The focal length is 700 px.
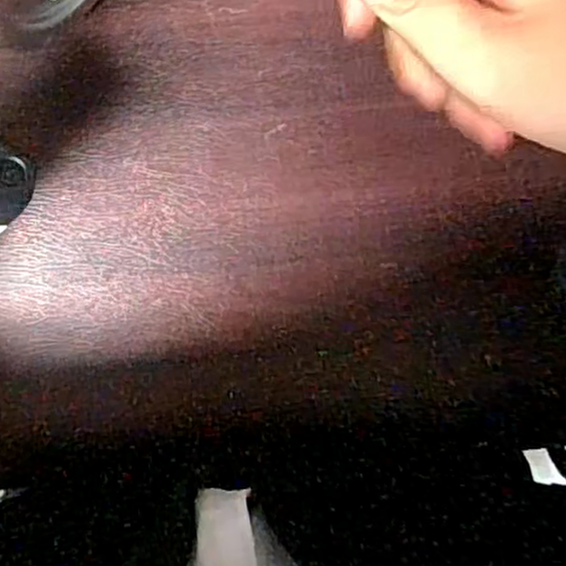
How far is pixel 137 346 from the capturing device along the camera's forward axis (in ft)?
1.214

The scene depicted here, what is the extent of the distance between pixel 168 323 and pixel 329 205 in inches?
4.19

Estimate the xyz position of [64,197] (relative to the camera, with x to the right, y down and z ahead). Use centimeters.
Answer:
(-11.6, -4.4, 35.6)

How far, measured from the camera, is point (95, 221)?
1.184 ft

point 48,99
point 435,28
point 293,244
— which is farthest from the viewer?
point 293,244

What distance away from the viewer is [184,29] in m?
0.360

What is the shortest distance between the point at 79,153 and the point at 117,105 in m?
0.033

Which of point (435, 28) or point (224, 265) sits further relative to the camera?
point (224, 265)

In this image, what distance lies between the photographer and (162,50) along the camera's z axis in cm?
35.7

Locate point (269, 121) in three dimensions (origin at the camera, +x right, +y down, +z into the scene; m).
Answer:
(-0.007, -0.087, 0.374)

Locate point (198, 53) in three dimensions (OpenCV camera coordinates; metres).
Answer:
(-0.044, -0.124, 0.363)

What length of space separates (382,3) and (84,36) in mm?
201

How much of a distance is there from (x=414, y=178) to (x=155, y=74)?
0.485 feet

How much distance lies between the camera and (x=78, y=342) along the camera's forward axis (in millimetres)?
366

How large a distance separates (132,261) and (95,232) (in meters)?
0.025

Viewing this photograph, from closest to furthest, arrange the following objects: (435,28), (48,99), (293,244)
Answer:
(435,28)
(48,99)
(293,244)

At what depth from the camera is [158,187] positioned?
1.199 feet

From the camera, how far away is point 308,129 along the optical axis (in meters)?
0.379

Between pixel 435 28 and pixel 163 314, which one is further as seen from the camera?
pixel 163 314

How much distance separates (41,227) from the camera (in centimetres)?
35.5

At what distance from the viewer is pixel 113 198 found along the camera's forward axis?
0.362 meters

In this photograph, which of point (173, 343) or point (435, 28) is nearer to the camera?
point (435, 28)

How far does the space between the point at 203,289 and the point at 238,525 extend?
15.5 centimetres
